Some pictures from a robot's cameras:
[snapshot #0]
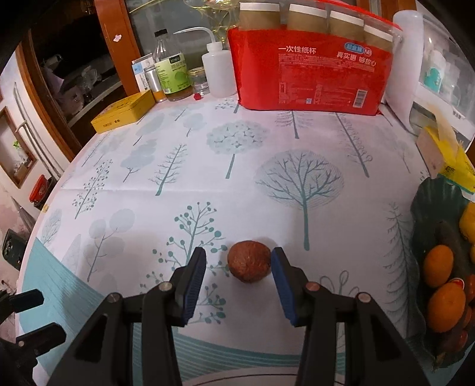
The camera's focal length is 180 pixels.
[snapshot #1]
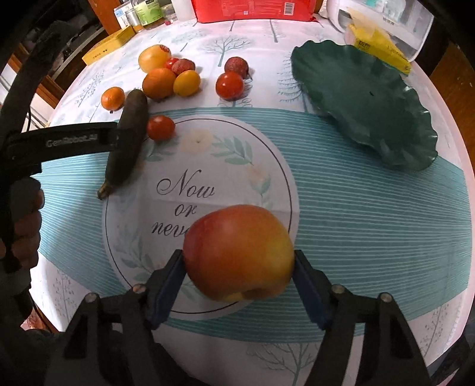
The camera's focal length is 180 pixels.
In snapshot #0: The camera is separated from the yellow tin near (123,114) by 33.4 centimetres.
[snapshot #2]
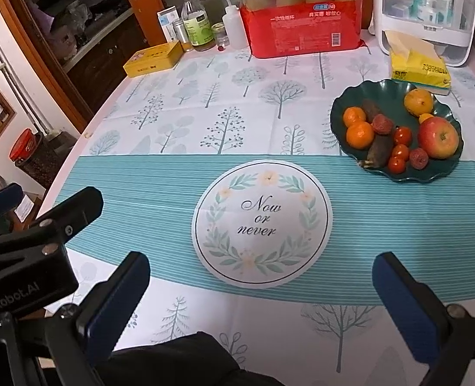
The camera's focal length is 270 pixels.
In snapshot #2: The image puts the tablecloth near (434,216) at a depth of 29.7 centimetres.
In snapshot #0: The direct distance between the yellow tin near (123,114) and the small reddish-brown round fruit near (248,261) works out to 44.0 centimetres.
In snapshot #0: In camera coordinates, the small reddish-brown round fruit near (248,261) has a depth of 11.7 centimetres.
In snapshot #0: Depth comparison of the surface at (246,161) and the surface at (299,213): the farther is the surface at (246,161).
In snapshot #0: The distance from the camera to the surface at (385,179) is 17.0 centimetres.
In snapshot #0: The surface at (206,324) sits 11.8 centimetres from the camera.
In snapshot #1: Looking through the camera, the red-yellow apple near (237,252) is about 8.8 centimetres away.
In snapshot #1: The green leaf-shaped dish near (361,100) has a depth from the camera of 16.4 centimetres.
